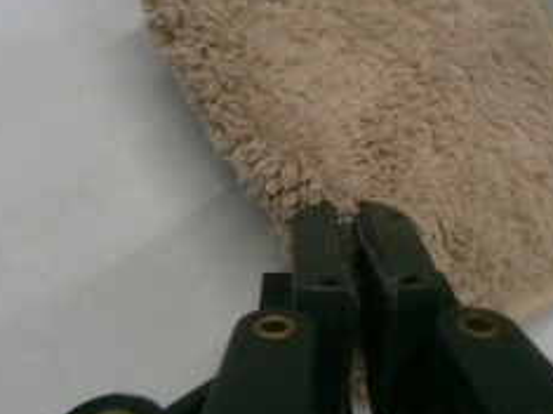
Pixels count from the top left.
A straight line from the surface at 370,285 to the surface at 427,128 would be 0.054 metres long.
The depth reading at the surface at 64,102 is 0.131 metres.
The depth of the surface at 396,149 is 0.114 metres.
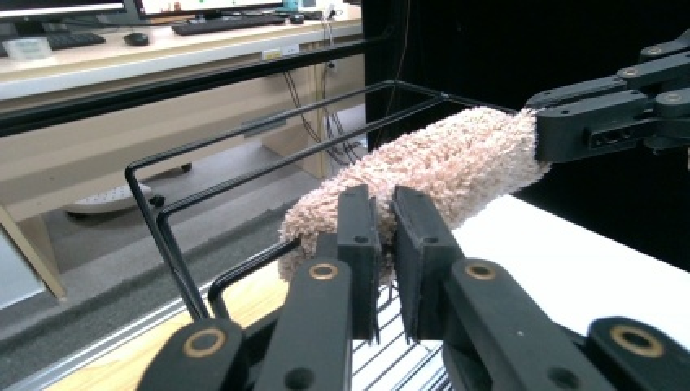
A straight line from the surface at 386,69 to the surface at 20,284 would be 1.425 metres long.
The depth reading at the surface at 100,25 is 1.330 metres.
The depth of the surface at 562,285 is 0.436 metres.
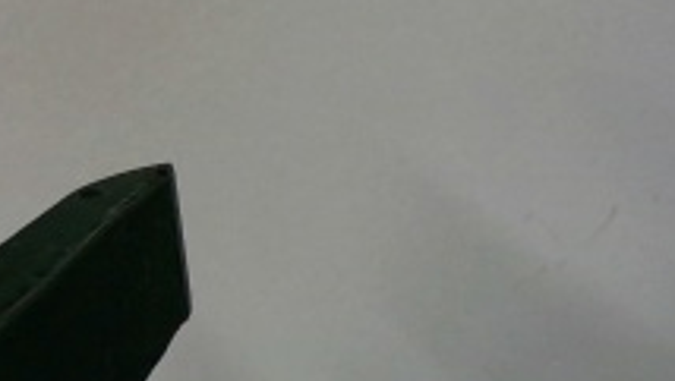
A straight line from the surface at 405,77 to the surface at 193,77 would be 0.063 metres long.
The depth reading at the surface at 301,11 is 0.201 metres.
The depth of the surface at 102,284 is 0.079 metres.
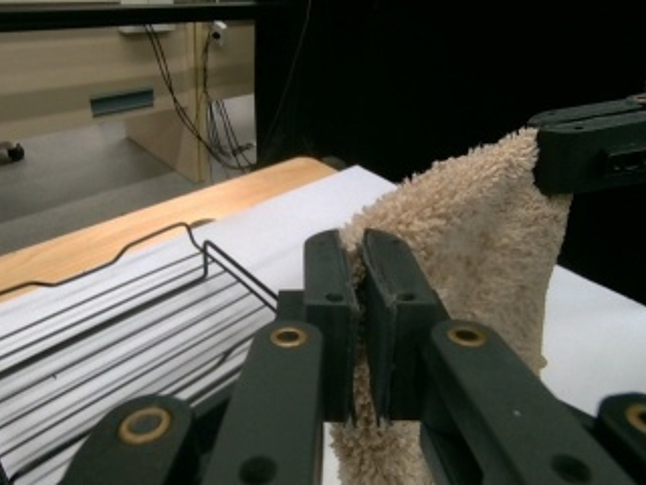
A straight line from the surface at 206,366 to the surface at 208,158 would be 1.510 metres long.
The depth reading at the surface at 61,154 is 1.779 metres.
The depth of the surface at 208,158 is 1.730 metres.
